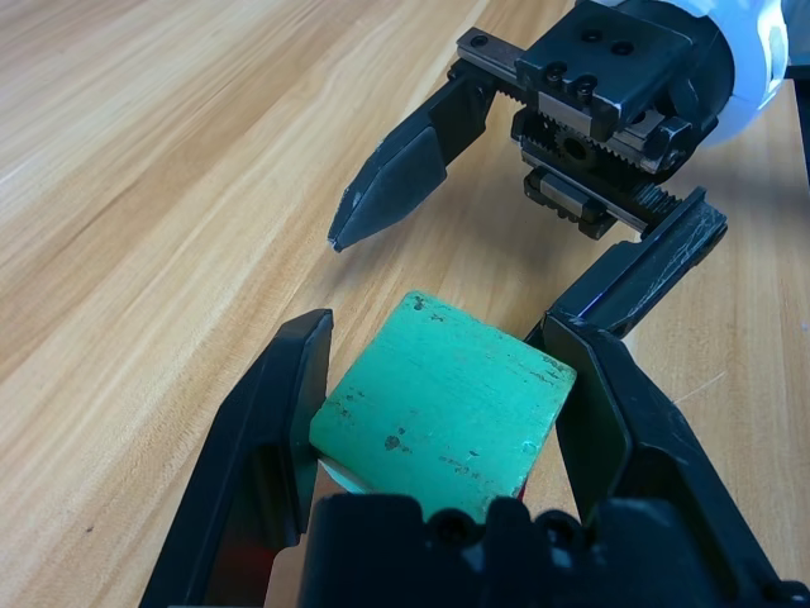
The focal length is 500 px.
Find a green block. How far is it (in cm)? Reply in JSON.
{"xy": [443, 404], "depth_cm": 9.4}
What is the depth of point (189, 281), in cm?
22.3
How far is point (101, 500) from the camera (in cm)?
16.8
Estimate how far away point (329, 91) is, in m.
0.314
